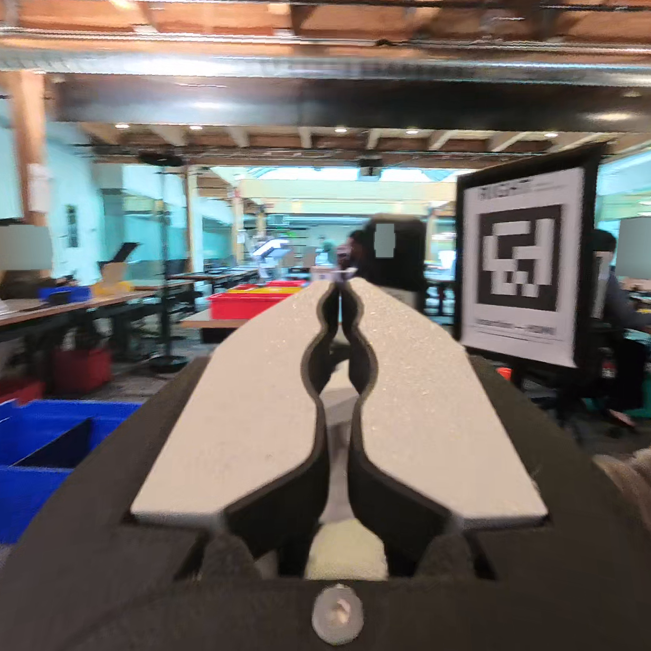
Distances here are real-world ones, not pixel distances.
Distance from point <113, 97> to point <314, 355>? -> 5.29m
camera to the black-framed marker board located at <526, 263> distance pls -> 0.64m
What distance separates point <218, 317> from the camera? -> 2.01m
Estimate depth: point <314, 355>. -> 0.10m
Which sits in front relative to the camera, point <284, 318> or point <113, 97>? -> Point <284, 318>
Find the distance between the black-framed marker board located at <526, 263> and point <540, 65>. -> 3.99m
What is the depth separation between point <520, 413> and point <161, 359>, the farther of the two? -> 4.00m
Please tell me the depth of point <540, 65> as seen from the camera. -> 3.59m
